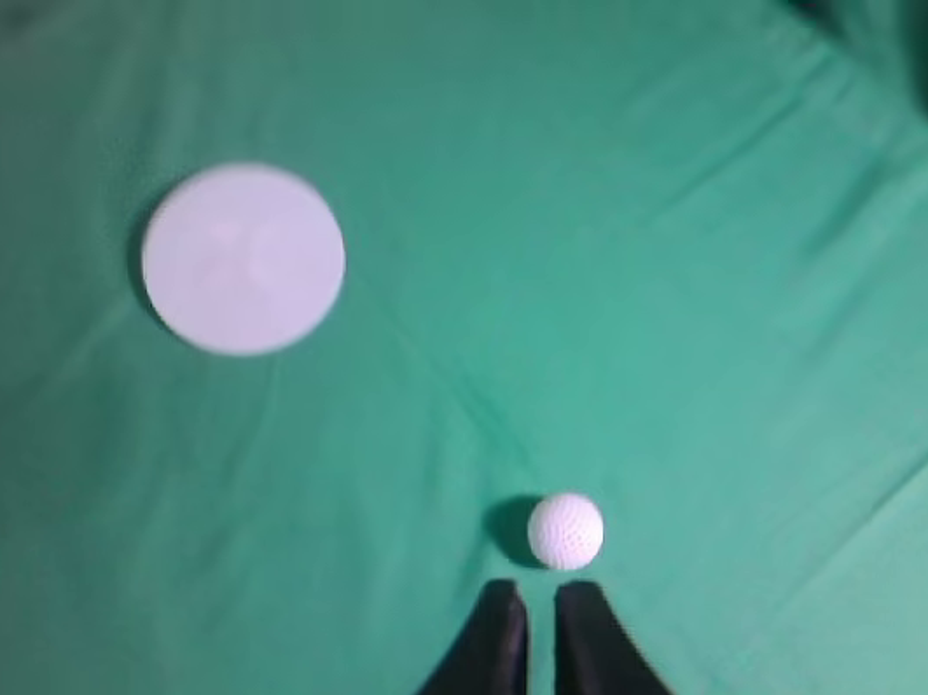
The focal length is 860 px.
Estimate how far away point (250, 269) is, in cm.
53.0
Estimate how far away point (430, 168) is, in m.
0.566
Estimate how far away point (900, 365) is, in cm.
51.1
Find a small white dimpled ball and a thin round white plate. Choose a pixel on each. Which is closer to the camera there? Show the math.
Small white dimpled ball: pixel (565, 524), depth ≈ 43.9 cm
Thin round white plate: pixel (243, 257), depth ≈ 53.2 cm
Depths: 43.9 < 53.2
Answer: small white dimpled ball
